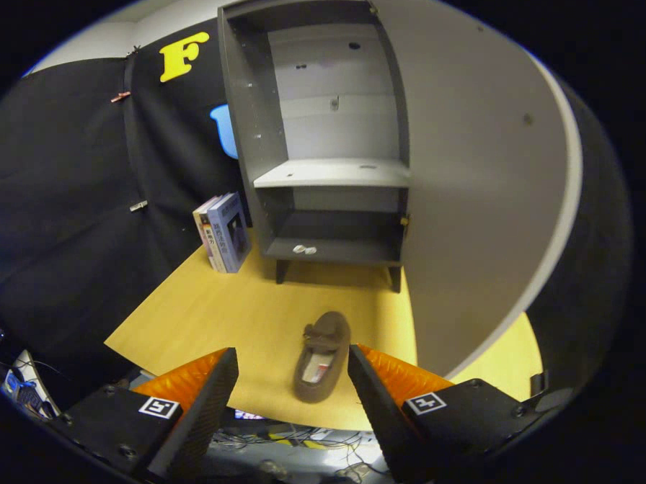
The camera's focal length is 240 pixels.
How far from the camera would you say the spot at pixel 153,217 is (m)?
0.892 metres.
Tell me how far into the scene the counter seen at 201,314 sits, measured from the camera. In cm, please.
54.4 centimetres.
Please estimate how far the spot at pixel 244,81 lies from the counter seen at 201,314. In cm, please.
67.9 centimetres.
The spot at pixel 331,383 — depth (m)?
0.351 metres.
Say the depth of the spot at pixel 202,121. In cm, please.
75.1 centimetres.
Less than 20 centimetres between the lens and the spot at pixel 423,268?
No.
